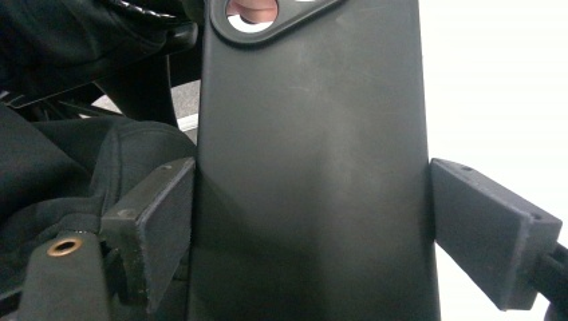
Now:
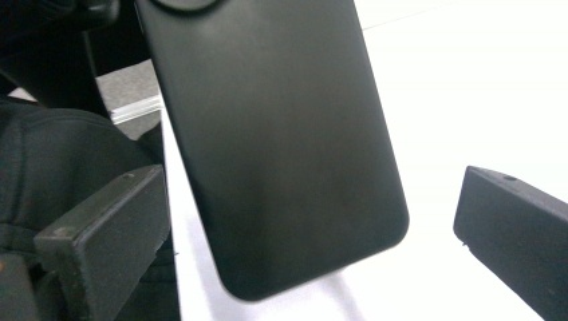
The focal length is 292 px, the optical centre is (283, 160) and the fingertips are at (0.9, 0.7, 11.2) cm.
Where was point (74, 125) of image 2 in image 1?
[159, 136]
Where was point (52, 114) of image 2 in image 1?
[141, 126]
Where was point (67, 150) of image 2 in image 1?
[153, 158]
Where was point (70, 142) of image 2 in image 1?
[155, 151]
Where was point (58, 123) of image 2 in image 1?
[146, 134]
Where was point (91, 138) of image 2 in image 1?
[172, 148]
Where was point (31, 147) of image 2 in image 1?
[126, 155]
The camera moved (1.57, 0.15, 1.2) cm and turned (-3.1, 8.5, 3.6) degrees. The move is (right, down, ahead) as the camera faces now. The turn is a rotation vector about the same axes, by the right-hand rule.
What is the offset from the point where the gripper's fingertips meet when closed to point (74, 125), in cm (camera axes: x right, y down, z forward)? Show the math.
In image 1: (159, 136)
Lens distortion: small
Without the rotation = (159, 136) rotated by (3.1, -8.5, -3.6) degrees = (101, 127)
Parallax in x = 101 − 74 = 27 px
Pixels from centre = 101 − 283 = -182 px
Depth = (focal length × move right − pixels from centre × move ahead) / parallax = (292 × 1.57 − (-182) × 1.2) / 27 = (458.44 − (-218.4)) / 27 = 676.84 / 27 = 25.1 cm
Right of the camera ≈ -18.2 cm
Down from the camera ≈ -3.0 cm
From the fingertips = (right, down, depth) − fingertips = (-18.2, -3.0, 25.1) − (0.9, 0.7, 11.2) = (-19.1, -3.7, 13.9) cm
Would closing now pinch that exact spot? no
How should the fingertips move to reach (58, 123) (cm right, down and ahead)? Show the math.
In image 1: (146, 134)
Lens distortion: small
Without the rotation = (146, 134) rotated by (3.1, -8.5, -3.6) degrees = (86, 126)
Parallax in x = 86 − 58 = 28 px
Pixels from centre = 86 − 283 = -197 px
Depth = (focal length × move right − pixels from centre × move ahead) / parallax = (292 × 1.57 − (-197) × 1.2) / 28 = (458.44 − (-236.4)) / 28 = 694.84 / 28 = 24.8 cm
Right of the camera ≈ -19.3 cm
Down from the camera ≈ -3.1 cm
From the fingertips = (right, down, depth) − fingertips = (-19.3, -3.1, 24.8) − (0.9, 0.7, 11.2) = (-20.2, -3.8, 13.6) cm
Would closing now pinch that exact spot? no
